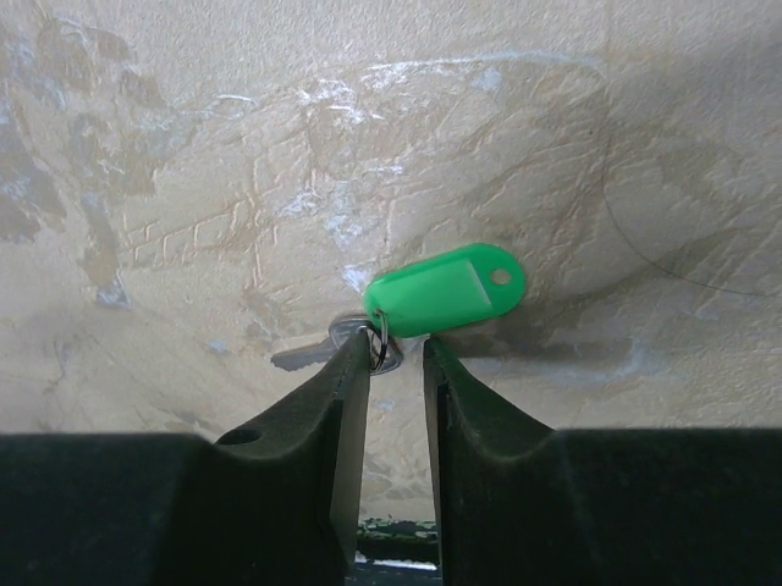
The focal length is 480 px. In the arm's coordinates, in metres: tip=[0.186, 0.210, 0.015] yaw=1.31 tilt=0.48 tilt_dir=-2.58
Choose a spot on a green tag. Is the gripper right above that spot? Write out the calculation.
Green tag: pixel (471, 283)
Going straight down, the gripper lands at: (398, 344)
Gap right in the picture: about 0.022 m
Gap up in the picture: about 0.028 m
Picture right, in the arm's axes = (cos(yaw), sin(yaw)) = (cos(1.31), sin(1.31)) = (0.258, 0.966)
Picture up, in the arm's axes = (-sin(yaw), cos(yaw)) = (-0.966, 0.258)
Move = gap right * picture right + gap up * picture up = 0.022 * (0.258, 0.966) + 0.028 * (-0.966, 0.258) = (-0.021, 0.028) m
Target = tip + move = (0.186, 0.210) + (-0.021, 0.028) = (0.165, 0.238) m
Length of the move = sqrt((-0.021)^2 + 0.028^2) = 0.035 m
Lined up (within 0.02 m)? 0.035 >= 0.02, so no
